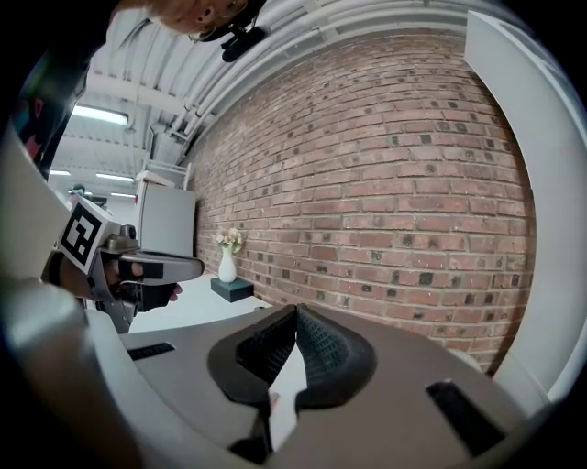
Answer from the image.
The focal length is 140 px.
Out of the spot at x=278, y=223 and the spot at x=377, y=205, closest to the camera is the spot at x=377, y=205.
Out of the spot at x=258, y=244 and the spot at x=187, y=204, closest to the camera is the spot at x=258, y=244.
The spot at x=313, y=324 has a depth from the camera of 8.6 centimetres.
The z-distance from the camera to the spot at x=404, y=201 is 39.0 centimetres.
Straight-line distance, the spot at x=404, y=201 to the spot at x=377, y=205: 9.2 centimetres.
